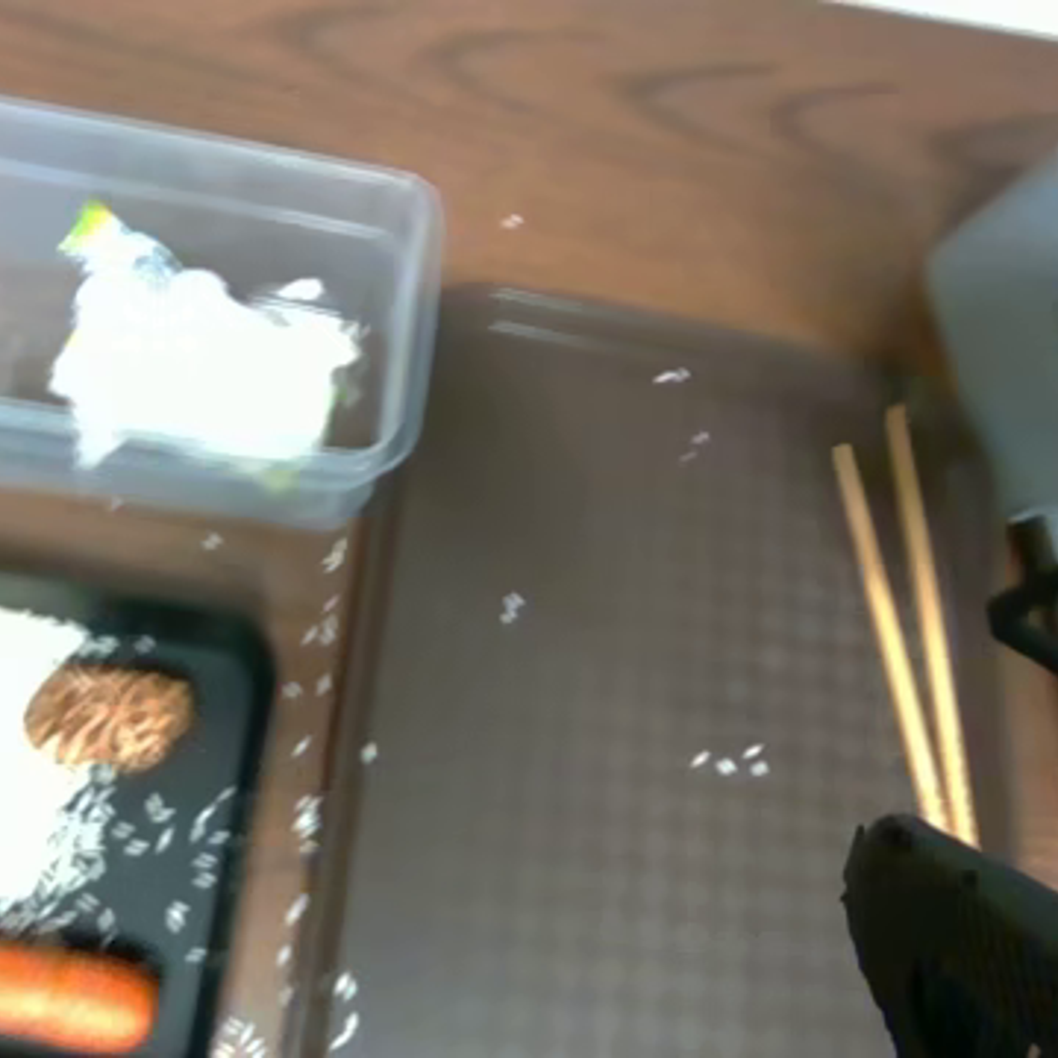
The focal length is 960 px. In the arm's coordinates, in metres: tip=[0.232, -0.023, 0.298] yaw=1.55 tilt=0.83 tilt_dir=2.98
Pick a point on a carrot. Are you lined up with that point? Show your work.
Carrot: pixel (57, 997)
Spot straight below the gripper: (282, 882)
Offset right in the image ~ -0.076 m
Offset up in the image ~ -0.039 m
Image right, in the arm's axes = (cos(yaw), sin(yaw)) = (cos(1.55), sin(1.55)) = (0.021, 1.000)
Image up, in the arm's axes = (-sin(yaw), cos(yaw)) = (-1.000, 0.021)
Move = offset right * image right + offset up * image up = -0.076 * (0.021, 1.000) + (-0.039) * (-1.000, 0.021) = (0.037, -0.077) m
Target = tip + move = (0.232, -0.023) + (0.037, -0.077) = (0.269, -0.100) m
Length of the move = sqrt(0.037**2 + (-0.077)**2) = 0.085 m
Lined up (within 0.02 m)? 0.085 >= 0.02, so no
